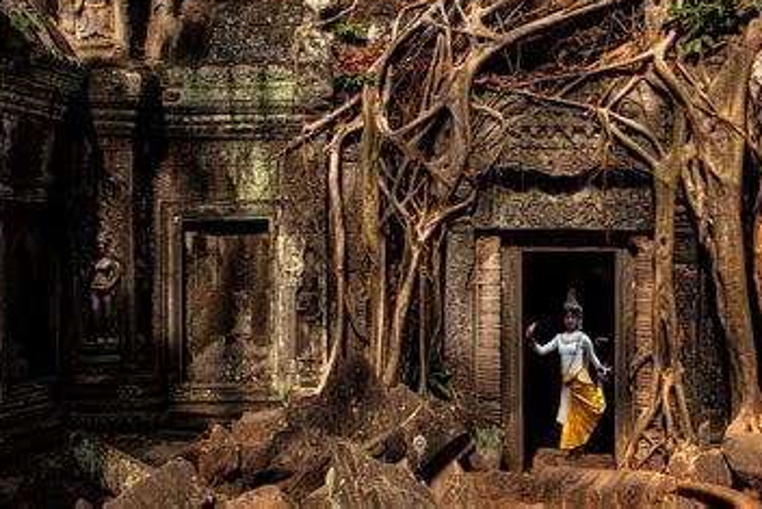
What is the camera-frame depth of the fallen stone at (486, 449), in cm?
794.9
